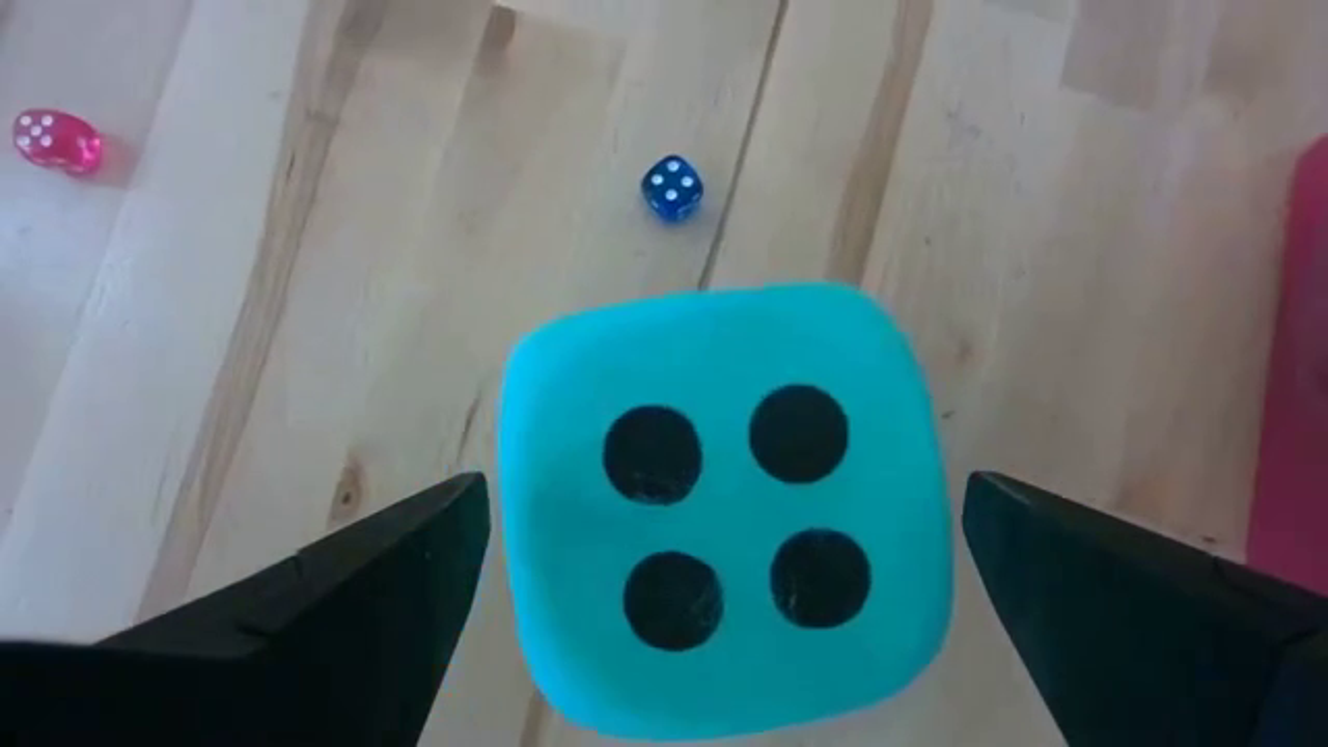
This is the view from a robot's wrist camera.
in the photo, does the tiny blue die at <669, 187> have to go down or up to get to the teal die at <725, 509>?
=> down
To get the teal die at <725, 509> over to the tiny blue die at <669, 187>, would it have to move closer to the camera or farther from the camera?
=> farther
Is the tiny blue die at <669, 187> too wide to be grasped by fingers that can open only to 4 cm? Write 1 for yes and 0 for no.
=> 0
